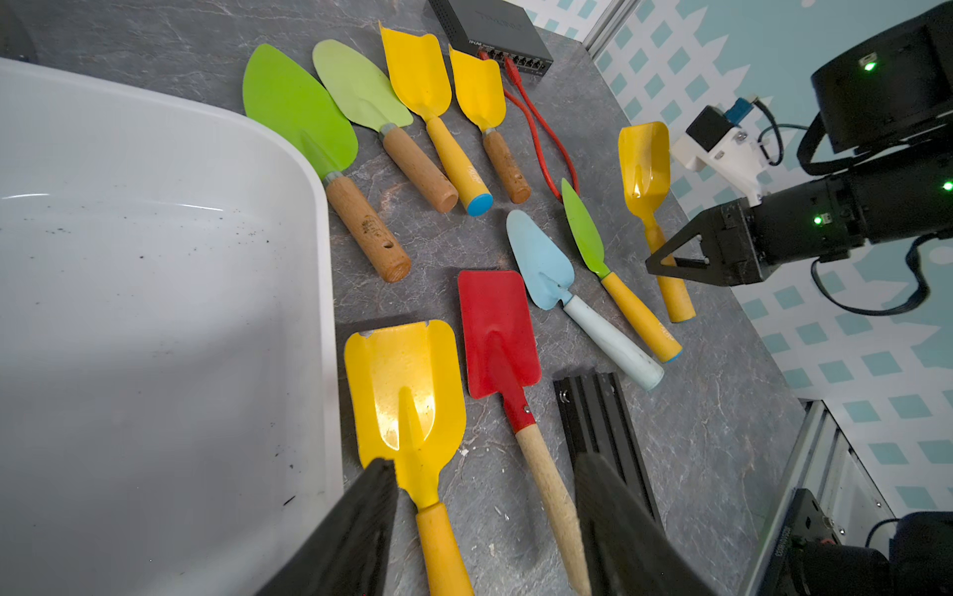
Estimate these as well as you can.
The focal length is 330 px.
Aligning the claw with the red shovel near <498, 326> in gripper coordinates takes 1.4 cm to the right and 5.7 cm down.
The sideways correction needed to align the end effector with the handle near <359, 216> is 8.2 cm to the left.
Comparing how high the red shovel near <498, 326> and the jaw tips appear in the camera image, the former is higher.
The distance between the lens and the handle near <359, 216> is 22.3 cm.
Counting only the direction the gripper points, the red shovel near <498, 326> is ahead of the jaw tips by 16.2 cm.
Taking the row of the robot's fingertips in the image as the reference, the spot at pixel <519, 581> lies below it.
